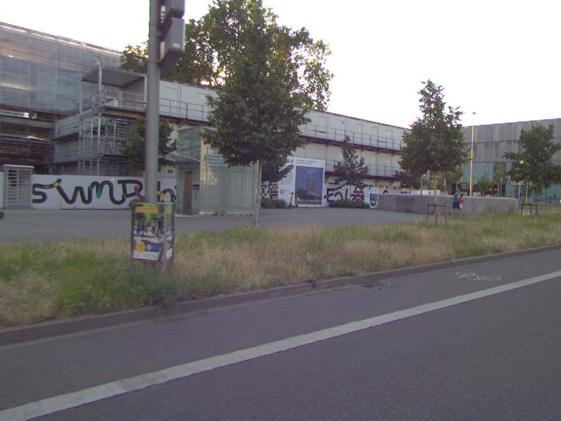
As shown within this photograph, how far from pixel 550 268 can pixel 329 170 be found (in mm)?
31556

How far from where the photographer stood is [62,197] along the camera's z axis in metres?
27.3

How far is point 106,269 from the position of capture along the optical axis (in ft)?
20.0

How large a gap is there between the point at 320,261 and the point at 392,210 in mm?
23447

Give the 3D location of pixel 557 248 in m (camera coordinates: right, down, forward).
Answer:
(8.31, 1.09, 12.66)

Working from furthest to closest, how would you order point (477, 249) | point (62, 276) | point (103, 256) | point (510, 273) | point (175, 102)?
point (175, 102) → point (477, 249) → point (510, 273) → point (103, 256) → point (62, 276)

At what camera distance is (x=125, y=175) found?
28.8 m

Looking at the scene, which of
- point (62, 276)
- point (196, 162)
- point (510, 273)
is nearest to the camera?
point (62, 276)

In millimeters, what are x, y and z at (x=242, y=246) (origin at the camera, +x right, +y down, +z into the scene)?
(-722, 661, 8555)

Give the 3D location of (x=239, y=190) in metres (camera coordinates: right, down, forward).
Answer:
(-2.10, -0.99, 22.71)

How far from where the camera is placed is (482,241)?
12.1m

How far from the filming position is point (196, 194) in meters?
21.7

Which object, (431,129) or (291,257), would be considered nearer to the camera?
(291,257)

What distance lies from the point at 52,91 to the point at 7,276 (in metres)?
63.3

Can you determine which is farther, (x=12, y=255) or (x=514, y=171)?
(x=514, y=171)

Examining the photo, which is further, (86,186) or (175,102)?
(175,102)

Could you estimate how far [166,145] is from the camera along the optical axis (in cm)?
3120

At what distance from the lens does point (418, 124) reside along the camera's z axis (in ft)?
56.1

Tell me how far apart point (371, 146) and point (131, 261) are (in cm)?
3959

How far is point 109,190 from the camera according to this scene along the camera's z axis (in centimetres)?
2840

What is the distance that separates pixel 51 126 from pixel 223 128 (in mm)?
58018

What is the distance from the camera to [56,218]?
17.7 metres

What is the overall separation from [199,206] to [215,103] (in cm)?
931
